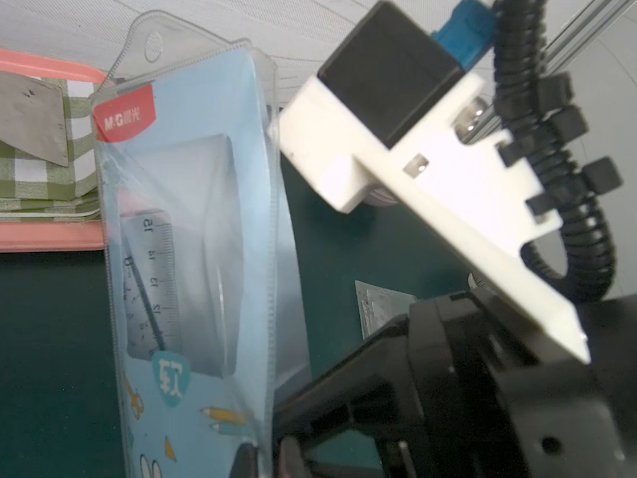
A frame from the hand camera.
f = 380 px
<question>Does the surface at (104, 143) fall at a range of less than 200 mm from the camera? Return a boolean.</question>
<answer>True</answer>
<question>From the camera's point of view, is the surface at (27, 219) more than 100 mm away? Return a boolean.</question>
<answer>True</answer>
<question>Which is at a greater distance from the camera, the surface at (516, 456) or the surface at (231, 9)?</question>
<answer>surface at (231, 9)</answer>
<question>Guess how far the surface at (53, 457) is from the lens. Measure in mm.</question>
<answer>219</answer>
